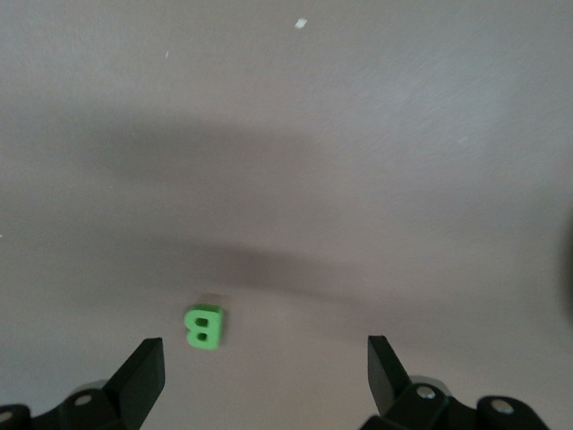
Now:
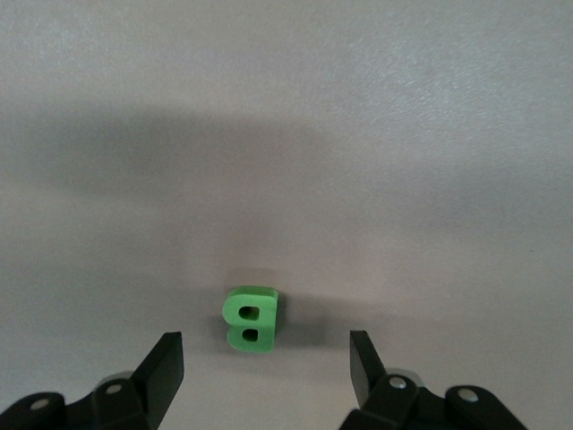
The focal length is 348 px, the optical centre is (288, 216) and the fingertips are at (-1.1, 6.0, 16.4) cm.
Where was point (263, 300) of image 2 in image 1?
[212, 315]
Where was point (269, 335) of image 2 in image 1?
[215, 337]
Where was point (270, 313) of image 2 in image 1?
[217, 323]
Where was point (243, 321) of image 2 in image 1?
[198, 328]
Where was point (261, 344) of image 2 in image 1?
[210, 343]
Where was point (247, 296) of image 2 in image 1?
[201, 311]
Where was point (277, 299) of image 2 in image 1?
[222, 314]
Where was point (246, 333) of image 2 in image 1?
[200, 336]
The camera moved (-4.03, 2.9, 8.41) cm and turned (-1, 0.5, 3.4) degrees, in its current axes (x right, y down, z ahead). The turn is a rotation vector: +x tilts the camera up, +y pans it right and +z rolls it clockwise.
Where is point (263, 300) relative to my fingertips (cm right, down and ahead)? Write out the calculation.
In image 1: (212, 315)
Lens distortion: small
With the camera's turn undone = (212, 315) rotated by (1, -0.5, -3.4) degrees = (215, 313)
Parallax in x = 215 - 263 = -48 px
Pixels from centre = 215 - 288 = -73 px
Depth = (focal length * move right - pixels from centre * move ahead) / parallax = (348 * (-4.03) - (-73) * 8.41) / (-48) = (-1402.44 - (-613.93)) / (-48) = -788.51 / (-48) = 16.4 cm
Right of the camera = (x - centre x) * depth / focal length = (263 - 288) * 16.4 / 348 = -1.2 cm
Down from the camera = (y - centre y) * depth / focal length = (300 - 216) * 16.4 / 348 = 4.0 cm
Offset = (right, down, depth) - fingertips = (-1.2, 4.0, 16.4) - (-1.1, 6.0, 16.4) = (-0.1, -2.0, 0.0) cm
Between the fingers? no
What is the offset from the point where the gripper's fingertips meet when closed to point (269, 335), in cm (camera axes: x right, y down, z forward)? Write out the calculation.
In image 1: (215, 337)
Lens distortion: small
With the camera's turn undone = (215, 337) rotated by (1, -0.5, -3.4) degrees = (219, 335)
Parallax in x = 219 - 269 = -50 px
Pixels from centre = 219 - 288 = -69 px
Depth = (focal length * move right - pixels from centre * move ahead) / parallax = (348 * (-4.03) - (-69) * 8.41) / (-50) = (-1402.44 - (-580.29)) / (-50) = -822.15 / (-50) = 16.4 cm
Right of the camera = (x - centre x) * depth / focal length = (269 - 288) * 16.4 / 348 = -0.9 cm
Down from the camera = (y - centre y) * depth / focal length = (335 - 216) * 16.4 / 348 = 5.6 cm
Offset = (right, down, depth) - fingertips = (-0.9, 5.6, 16.4) - (-1.1, 6.0, 16.4) = (0.2, -0.4, 0.0) cm
Between the fingers? yes
